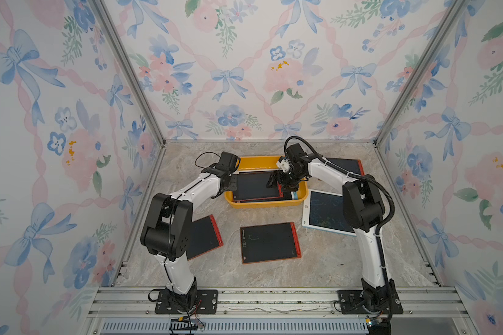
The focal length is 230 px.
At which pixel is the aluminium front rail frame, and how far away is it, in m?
(240, 312), 0.744 m
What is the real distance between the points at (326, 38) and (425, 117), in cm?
51.9
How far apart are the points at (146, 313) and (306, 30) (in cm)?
112.8
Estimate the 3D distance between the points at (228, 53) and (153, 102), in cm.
43.8
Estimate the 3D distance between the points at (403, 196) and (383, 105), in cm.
44.4
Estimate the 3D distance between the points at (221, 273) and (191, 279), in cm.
18.2
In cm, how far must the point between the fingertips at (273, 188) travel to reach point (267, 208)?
8.8
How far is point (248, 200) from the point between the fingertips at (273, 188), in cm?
12.3
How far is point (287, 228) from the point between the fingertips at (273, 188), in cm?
17.8
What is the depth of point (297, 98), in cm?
106.9
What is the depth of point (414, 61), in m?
0.928
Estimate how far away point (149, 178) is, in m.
1.135
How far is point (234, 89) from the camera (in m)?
1.031
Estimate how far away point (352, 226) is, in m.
0.611
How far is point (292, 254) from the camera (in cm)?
85.4
